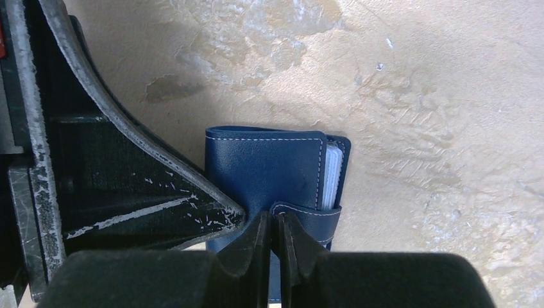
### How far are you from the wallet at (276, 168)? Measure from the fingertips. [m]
0.030

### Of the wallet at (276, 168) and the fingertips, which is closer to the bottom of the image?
the fingertips

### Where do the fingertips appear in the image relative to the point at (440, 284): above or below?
above

